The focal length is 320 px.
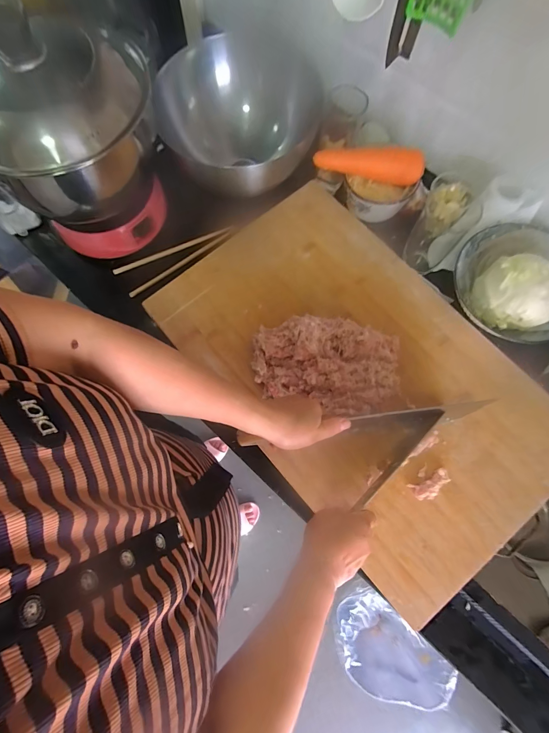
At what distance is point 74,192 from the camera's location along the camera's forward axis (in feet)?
1.486

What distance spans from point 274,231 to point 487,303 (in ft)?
1.167

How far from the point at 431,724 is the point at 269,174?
1577 millimetres

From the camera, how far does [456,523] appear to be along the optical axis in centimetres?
44.0

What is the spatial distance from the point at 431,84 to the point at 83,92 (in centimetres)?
49.3

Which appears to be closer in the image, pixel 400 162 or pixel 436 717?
pixel 400 162

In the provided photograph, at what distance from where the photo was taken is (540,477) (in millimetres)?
465

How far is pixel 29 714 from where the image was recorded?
4.09 inches

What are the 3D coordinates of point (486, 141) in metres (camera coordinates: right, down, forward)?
(0.330, -0.341, 0.583)

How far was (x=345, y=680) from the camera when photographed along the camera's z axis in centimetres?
99.3

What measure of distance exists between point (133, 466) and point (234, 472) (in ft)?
3.188

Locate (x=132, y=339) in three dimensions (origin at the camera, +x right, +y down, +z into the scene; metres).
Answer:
(-0.121, -0.019, 0.271)

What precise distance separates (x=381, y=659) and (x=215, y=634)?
1.473 feet

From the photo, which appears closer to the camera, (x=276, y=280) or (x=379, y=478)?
(x=379, y=478)

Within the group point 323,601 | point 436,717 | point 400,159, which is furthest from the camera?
point 436,717

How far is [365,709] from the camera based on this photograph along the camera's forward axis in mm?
919

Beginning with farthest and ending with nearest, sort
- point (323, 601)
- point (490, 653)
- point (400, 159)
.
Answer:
point (400, 159) → point (490, 653) → point (323, 601)

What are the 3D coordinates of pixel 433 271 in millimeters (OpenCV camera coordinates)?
(275, -154, 609)

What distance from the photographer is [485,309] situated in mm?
519

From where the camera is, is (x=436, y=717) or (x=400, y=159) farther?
(x=436, y=717)

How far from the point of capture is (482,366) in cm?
53.4

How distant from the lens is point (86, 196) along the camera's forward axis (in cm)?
46.3
